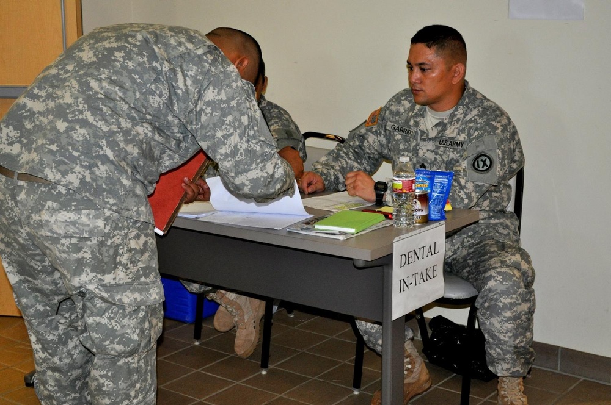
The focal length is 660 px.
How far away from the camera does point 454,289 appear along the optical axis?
2488 mm

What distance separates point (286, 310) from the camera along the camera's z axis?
3.78 metres

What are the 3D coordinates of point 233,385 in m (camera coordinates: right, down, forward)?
(-0.32, 0.80, 2.89)

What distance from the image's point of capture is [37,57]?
3.39 meters

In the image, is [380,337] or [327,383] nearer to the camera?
[380,337]

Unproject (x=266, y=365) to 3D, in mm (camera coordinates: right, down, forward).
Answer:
(-179, 753, 3029)

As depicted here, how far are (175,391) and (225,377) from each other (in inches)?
9.6

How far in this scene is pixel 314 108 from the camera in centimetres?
362

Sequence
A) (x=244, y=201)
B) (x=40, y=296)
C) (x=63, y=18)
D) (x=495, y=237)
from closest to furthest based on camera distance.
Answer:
1. (x=40, y=296)
2. (x=244, y=201)
3. (x=495, y=237)
4. (x=63, y=18)

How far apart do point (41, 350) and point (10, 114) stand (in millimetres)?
681

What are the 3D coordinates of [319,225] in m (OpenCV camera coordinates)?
(0.04, 0.07, 2.00)

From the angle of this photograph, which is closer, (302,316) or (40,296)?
(40,296)

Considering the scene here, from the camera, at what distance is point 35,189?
5.36 feet

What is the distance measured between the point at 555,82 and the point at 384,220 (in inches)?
49.5

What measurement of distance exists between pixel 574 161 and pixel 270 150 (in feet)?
5.40

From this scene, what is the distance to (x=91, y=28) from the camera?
4008 mm

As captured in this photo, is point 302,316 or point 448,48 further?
point 302,316

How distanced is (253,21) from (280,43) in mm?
229

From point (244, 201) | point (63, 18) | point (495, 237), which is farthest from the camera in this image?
point (63, 18)

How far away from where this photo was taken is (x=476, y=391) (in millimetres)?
2816

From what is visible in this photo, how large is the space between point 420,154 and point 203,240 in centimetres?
105

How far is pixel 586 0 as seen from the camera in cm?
274

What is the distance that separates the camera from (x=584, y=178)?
9.38 feet
